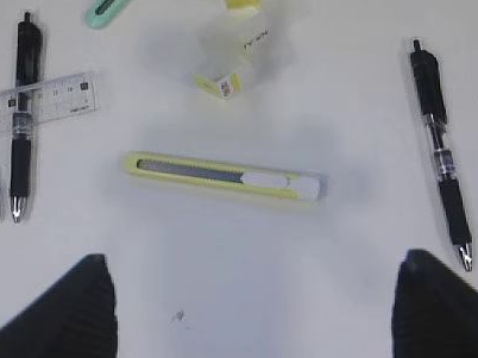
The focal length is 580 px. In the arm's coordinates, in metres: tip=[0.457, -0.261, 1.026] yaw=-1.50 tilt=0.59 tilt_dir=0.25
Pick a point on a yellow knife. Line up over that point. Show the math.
Yellow knife: pixel (224, 177)
Going straight down, the gripper lands at: (288, 248)
Gap right in the image ≈ -0.040 m
Gap up in the image ≈ 0.044 m
Image right, in the arm's axes = (cos(yaw), sin(yaw)) = (cos(-1.50), sin(-1.50)) = (0.071, -0.997)
Image up, in the arm's axes = (-sin(yaw), cos(yaw)) = (0.997, 0.071)
Move = gap right × image right + gap up × image up = -0.040 × (0.071, -0.997) + 0.044 × (0.997, 0.071) = (0.041, 0.043) m
New position = tip + move = (0.457, -0.261) + (0.041, 0.043) = (0.498, -0.218) m
Distance to move = √(0.041² + 0.043²) = 0.059 m
Lined up before moving (within 0.02 m)? 0.059 ≥ 0.02, so no
